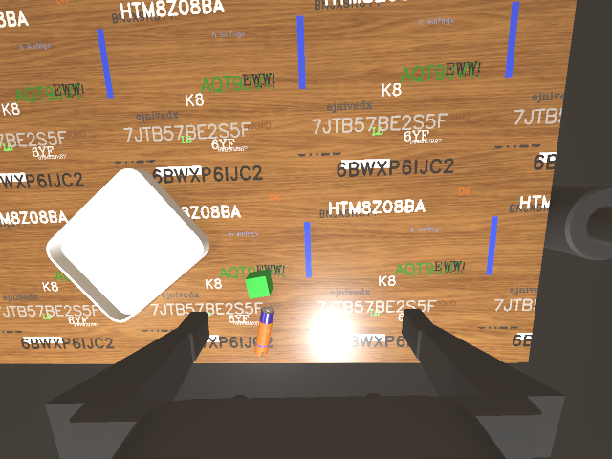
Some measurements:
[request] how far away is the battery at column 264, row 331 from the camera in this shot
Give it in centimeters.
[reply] 33.9 centimeters
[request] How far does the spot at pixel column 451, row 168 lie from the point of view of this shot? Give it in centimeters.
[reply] 31.0 centimeters
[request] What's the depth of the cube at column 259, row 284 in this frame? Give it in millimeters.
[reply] 319 millimeters
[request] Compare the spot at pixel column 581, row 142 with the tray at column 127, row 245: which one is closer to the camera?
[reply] The tray at column 127, row 245
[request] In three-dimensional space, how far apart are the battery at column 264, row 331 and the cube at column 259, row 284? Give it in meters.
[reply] 0.071 meters
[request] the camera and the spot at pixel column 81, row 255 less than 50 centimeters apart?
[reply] Yes
